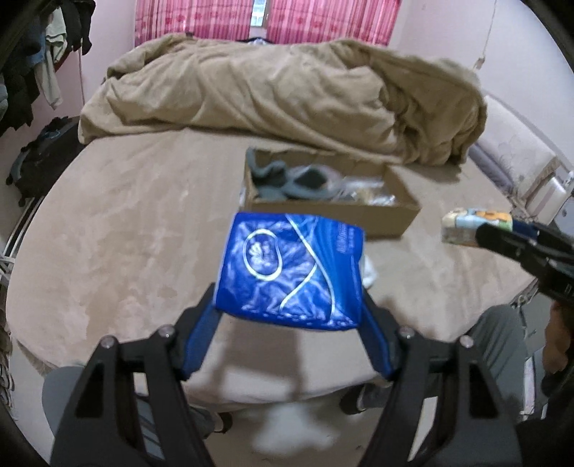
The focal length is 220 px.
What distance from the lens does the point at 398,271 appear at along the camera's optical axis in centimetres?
29.3

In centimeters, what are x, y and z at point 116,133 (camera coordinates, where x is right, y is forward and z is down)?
(-43.9, 40.4, -25.7)

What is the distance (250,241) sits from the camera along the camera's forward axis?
10.9 centimetres

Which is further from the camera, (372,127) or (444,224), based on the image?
(372,127)

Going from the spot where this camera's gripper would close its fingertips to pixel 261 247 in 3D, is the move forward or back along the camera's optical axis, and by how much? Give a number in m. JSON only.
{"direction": "back", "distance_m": 0.023}

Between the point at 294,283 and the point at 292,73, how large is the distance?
49.7 cm

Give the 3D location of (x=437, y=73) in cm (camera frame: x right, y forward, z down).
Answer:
(35.4, 31.3, -36.8)

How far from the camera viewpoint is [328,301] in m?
0.098

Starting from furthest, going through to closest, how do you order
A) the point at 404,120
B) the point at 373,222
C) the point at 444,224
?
the point at 404,120
the point at 373,222
the point at 444,224

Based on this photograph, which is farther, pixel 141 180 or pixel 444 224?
pixel 141 180

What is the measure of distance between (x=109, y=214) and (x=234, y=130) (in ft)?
1.108

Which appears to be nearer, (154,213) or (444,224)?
(444,224)

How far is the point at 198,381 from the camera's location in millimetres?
171

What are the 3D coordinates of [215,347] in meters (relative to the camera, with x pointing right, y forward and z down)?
(-0.071, 0.195, 0.118)

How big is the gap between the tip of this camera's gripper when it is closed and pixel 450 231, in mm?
130

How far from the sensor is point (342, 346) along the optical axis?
0.221 meters

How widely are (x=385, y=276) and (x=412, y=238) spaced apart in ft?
0.375

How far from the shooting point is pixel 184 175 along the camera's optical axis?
0.341 meters

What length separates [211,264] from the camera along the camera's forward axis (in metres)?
0.247

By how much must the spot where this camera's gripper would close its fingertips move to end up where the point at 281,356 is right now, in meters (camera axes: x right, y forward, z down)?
(-0.004, 0.073, 0.094)

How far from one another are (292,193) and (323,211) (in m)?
0.048

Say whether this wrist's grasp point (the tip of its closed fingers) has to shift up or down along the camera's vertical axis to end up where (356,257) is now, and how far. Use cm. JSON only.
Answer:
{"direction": "up", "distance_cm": 2.2}

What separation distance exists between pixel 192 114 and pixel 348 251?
48.7 cm

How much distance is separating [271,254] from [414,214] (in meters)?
0.275

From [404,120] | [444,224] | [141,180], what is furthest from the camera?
[404,120]

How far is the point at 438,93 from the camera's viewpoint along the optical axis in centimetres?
35.3

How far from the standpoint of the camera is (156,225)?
0.865 feet
